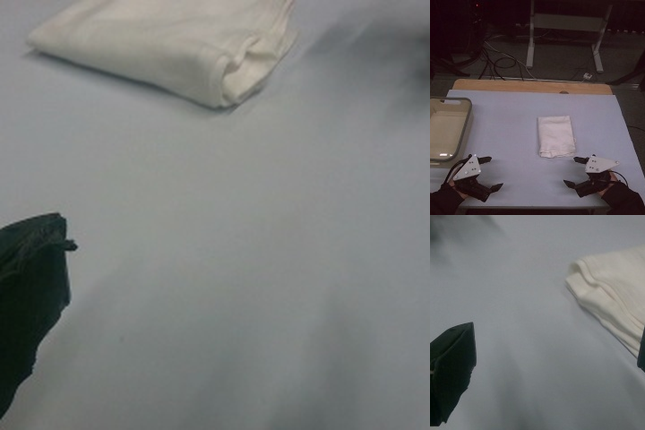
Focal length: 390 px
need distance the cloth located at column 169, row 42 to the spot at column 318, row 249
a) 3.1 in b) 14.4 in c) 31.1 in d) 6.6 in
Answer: d
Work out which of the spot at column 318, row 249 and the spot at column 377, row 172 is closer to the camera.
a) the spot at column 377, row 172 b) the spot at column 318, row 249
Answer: b
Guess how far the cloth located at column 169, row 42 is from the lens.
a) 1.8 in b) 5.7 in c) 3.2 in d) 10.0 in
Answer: d
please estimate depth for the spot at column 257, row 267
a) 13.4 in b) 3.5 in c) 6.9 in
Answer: c
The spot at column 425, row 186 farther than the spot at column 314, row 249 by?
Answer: 1.1 in.
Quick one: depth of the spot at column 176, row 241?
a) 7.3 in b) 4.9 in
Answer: a
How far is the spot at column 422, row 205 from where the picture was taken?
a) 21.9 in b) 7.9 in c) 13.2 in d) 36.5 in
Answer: b
